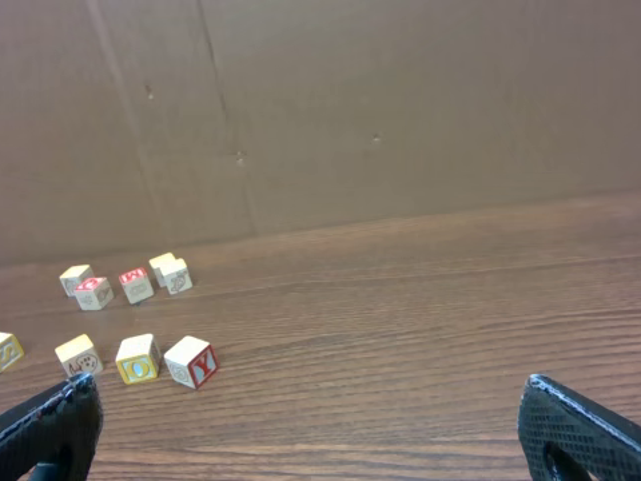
**Question:** Along the viewing direction, how far away is the point at (577, 397)? (Unit: millimeters) Tell me briefly.
**Answer:** Looks like 81 millimeters.

**Question:** Is the point at (270, 364) more in the foreground than the point at (542, 151)?
**Answer:** yes

**Question:** What's the depth to the point at (47, 438)? (Unit: millimeters) Answer in a sentence.
**Answer:** I'd estimate 75 millimeters.

**Question:** what's the real distance the point at (542, 151) to the point at (577, 397)
(Unit: millimeters) Tell me briefly.
**Answer:** Around 565 millimeters, point to point.

**Question:** Guess how far the point at (267, 452) is from the lens. (Unit: millimeters) Tell me briefly.
**Answer:** 305 millimeters from the camera.

**Question:** Tell me the distance between the camera and the point at (636, 441). (Unit: millimeters) Answer in a sentence.
**Answer:** I'd say 66 millimeters.

**Question:** Measure the point at (636, 441) to the point at (47, 438), straight line. (Unit: millimeters) Tell me briefly.
**Answer:** Close to 96 millimeters.

